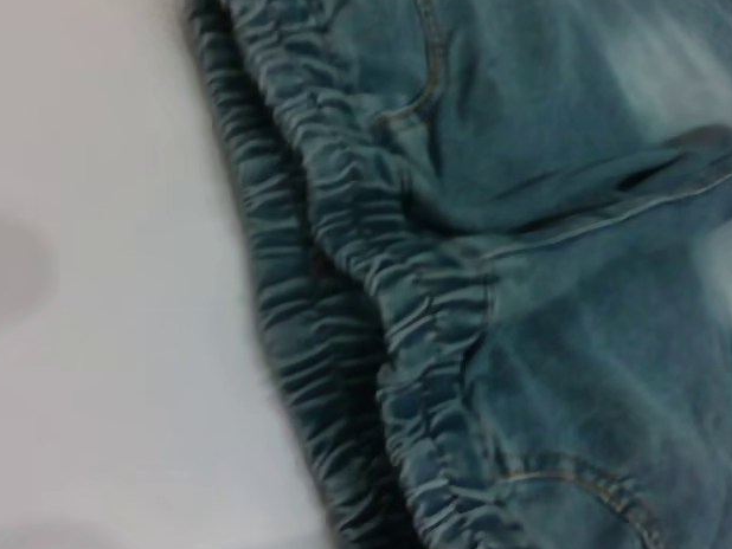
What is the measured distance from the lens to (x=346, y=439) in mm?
217

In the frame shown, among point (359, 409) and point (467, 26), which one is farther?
point (467, 26)

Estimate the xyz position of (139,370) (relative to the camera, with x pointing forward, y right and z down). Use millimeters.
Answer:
(193, -61, 26)

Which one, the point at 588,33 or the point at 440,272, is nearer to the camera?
the point at 440,272

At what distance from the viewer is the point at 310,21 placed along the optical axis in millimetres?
256

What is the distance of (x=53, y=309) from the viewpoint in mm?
185

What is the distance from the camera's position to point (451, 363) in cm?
22.9

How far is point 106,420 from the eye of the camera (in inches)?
7.21

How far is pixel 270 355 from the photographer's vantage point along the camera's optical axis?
0.216m

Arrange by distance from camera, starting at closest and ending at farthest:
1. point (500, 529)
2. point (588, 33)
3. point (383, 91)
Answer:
point (500, 529)
point (383, 91)
point (588, 33)

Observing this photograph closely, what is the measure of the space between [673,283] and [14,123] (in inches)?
11.32

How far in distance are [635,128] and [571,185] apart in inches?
3.57

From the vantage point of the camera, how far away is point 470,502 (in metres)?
0.213

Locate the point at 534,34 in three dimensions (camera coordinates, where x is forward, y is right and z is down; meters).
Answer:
(0.350, 0.081, -0.115)

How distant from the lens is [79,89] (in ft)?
0.694

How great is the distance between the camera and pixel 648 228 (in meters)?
0.315

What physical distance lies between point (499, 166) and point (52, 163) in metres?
0.174

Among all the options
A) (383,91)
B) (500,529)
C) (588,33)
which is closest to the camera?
(500,529)

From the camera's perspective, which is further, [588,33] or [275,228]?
[588,33]

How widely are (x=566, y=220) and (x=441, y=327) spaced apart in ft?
0.302

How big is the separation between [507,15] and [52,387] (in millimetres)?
264

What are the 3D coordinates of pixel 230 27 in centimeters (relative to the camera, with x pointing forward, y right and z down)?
(24.0, -4.5, -8.2)

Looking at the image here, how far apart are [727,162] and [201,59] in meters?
0.282
